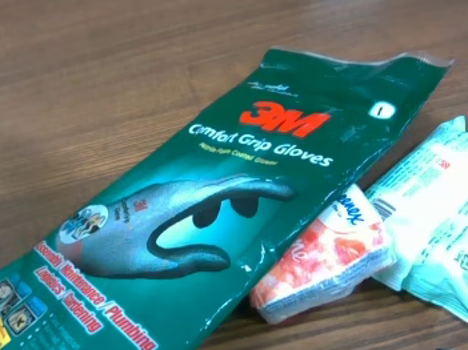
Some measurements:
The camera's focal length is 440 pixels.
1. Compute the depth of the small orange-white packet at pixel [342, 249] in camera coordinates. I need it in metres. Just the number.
0.20
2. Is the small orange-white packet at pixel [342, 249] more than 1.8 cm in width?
yes
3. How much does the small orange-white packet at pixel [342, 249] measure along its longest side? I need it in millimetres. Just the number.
73
